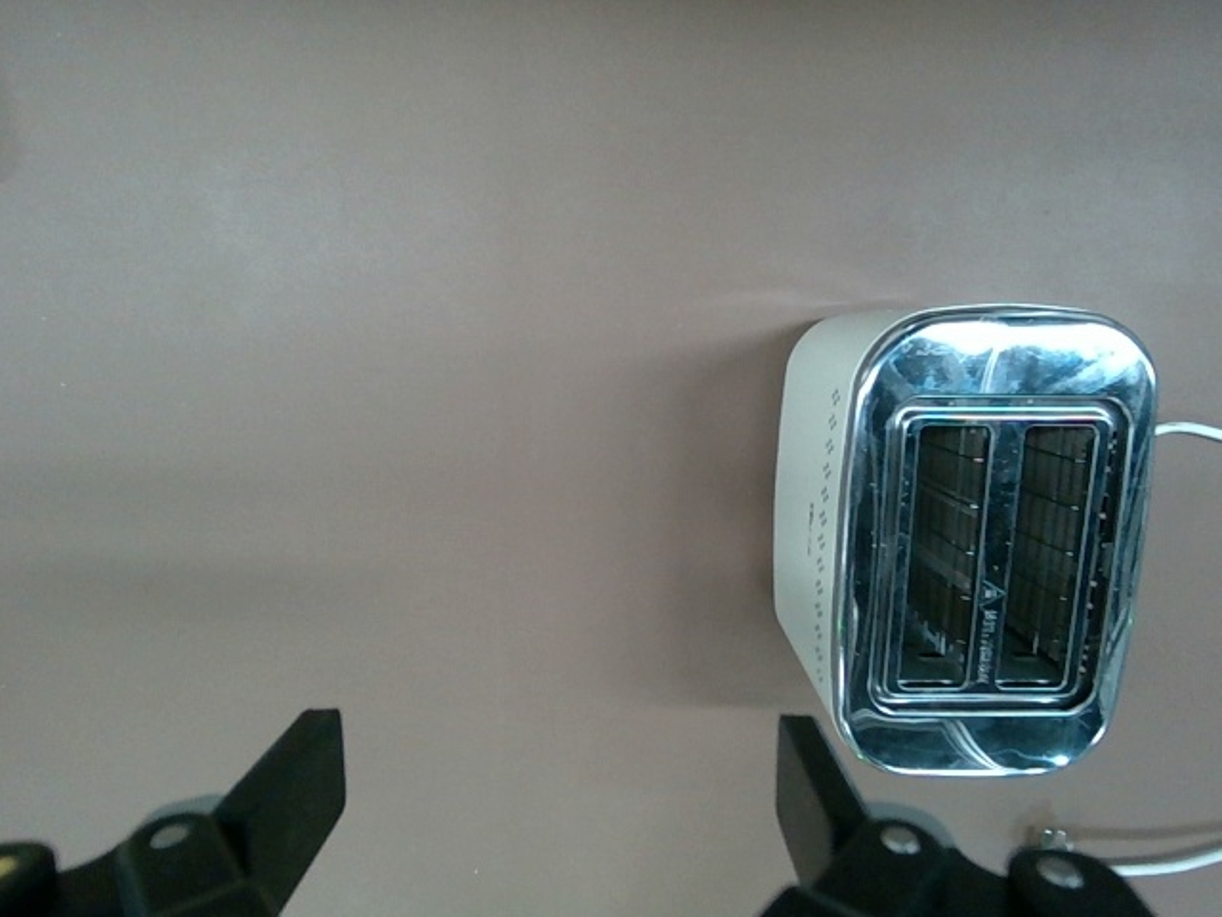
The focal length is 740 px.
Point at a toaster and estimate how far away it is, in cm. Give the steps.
Location: (965, 449)
Opposite edges: (953, 772), (970, 306)
Size in the image = sqrt((970 - 953)^2 + (772 - 306)^2) = 466 px
Real size ≈ 24.0 cm
Depth = focal length * real size / size in the image = 740 * 24.0 / 466 = 38.1 cm
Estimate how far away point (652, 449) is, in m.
0.540
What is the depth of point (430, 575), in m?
0.558
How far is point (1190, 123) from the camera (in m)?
0.498
